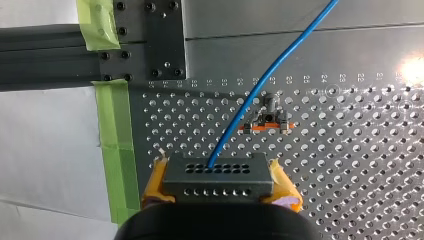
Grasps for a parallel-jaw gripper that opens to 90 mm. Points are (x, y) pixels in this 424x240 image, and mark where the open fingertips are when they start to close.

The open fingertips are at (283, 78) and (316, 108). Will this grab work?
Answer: No

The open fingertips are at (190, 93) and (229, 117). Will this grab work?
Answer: No

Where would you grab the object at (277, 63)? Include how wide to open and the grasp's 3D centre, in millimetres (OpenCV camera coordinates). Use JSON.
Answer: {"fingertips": [[229, 86], [269, 113]], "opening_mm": 39, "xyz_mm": [30, -24, 245]}

